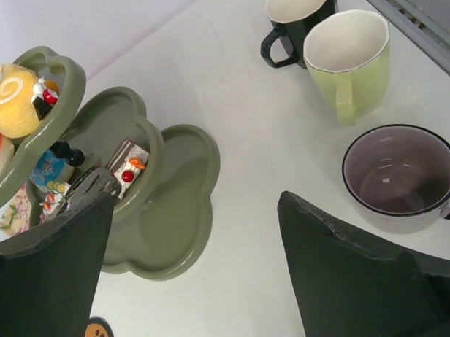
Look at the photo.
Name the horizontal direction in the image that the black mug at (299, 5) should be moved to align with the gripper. left
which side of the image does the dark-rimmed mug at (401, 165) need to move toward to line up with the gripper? left
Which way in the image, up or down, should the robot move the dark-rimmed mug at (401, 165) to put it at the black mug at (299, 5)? up
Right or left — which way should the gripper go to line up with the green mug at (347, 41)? right
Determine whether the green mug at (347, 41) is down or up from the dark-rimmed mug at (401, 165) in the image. up
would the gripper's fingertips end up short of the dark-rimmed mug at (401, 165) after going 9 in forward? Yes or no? no
